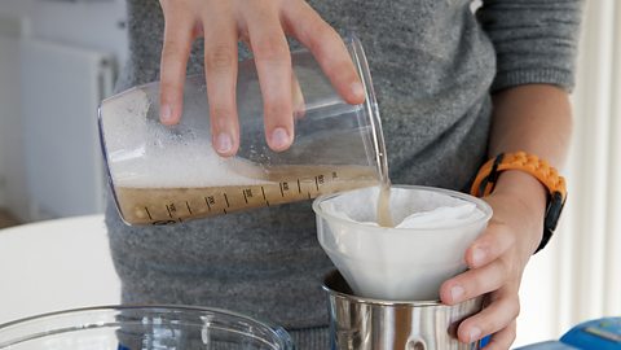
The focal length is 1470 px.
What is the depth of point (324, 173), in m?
0.904
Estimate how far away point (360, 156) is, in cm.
90.2
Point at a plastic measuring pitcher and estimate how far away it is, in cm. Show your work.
Pixel: (256, 170)
Edge pixels: (106, 165), (381, 128)
Apparent size = √((381 - 106)² + (165 - 128)²) = 277 px
Real size ≈ 17.0 cm
Depth = focal length · real size / apparent size = 1470 · 17.0 / 277 = 90.2 cm
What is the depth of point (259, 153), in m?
0.906
